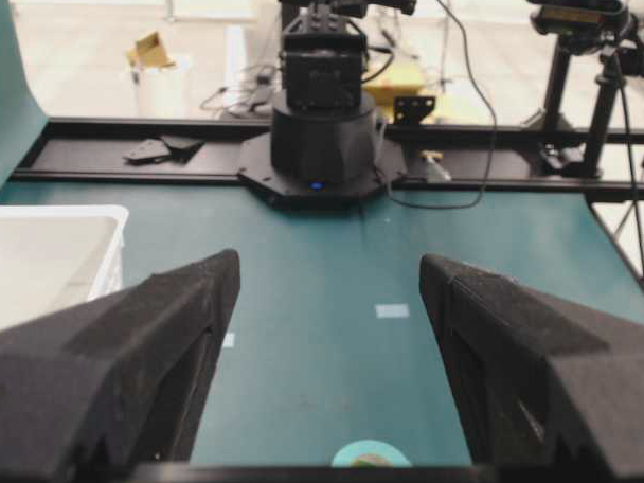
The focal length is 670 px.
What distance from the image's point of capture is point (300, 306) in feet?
2.072

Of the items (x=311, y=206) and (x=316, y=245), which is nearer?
(x=316, y=245)

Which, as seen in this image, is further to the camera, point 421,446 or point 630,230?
point 630,230

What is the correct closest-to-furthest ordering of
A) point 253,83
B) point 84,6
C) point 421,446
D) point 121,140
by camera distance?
1. point 421,446
2. point 121,140
3. point 253,83
4. point 84,6

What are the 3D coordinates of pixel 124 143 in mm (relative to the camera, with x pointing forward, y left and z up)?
(940, 277, 137)

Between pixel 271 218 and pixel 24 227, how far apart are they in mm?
299

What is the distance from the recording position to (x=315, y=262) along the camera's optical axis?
0.698 metres

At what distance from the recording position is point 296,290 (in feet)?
2.144

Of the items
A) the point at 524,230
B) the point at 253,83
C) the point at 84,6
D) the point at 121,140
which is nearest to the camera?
the point at 524,230

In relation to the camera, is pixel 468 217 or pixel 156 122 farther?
pixel 156 122

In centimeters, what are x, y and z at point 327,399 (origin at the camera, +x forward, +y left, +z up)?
(53.0, -0.5, -12.5)

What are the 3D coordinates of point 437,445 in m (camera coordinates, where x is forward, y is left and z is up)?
(0.495, -0.085, -0.149)

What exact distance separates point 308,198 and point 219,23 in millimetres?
3627

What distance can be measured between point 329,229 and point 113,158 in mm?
336

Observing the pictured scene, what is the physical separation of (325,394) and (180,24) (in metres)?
3.927

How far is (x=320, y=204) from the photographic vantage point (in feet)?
2.612

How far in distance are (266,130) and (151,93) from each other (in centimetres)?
81.6

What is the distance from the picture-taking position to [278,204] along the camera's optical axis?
0.799m

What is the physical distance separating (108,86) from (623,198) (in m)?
2.920

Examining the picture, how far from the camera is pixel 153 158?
35.28 inches

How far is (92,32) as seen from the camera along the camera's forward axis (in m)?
4.103

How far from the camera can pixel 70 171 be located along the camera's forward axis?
852mm

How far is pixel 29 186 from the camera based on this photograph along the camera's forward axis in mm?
823
